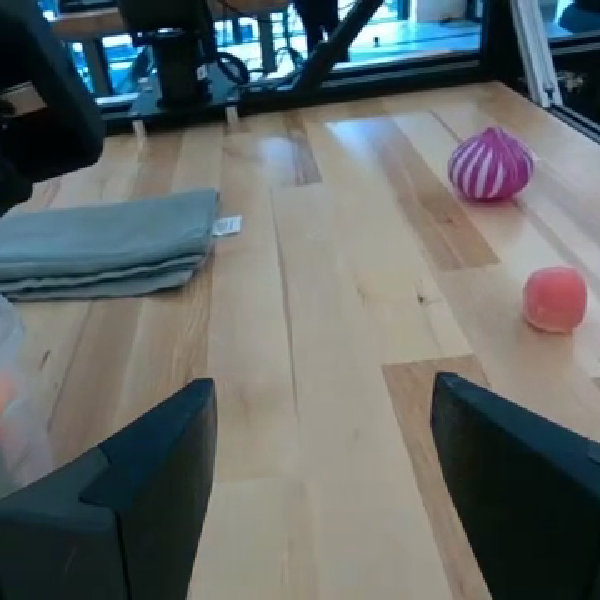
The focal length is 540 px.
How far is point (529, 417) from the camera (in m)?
0.084
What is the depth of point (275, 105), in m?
0.629
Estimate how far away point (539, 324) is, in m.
0.271
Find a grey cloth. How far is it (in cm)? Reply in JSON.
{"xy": [110, 250], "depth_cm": 37.2}
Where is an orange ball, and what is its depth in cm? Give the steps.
Location: (555, 289)
Endpoints: (555, 267), (555, 332)
Span in the image = 332 − 267 = 65 px
True span ≈ 3.2 cm
Depth = focal length × true span ÷ span in the image = 540 × 3.2 ÷ 65 = 26.6 cm
